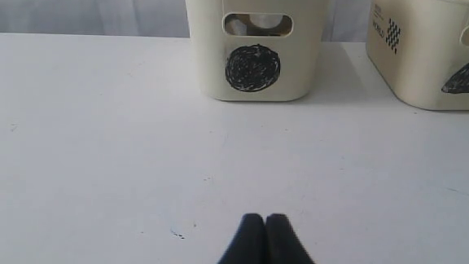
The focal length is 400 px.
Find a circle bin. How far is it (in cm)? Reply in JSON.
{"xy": [253, 48], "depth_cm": 46.4}
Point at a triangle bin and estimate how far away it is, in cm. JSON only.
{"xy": [440, 32], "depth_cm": 44.5}
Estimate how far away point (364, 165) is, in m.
0.42
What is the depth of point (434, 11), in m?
0.44
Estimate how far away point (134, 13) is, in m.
0.75
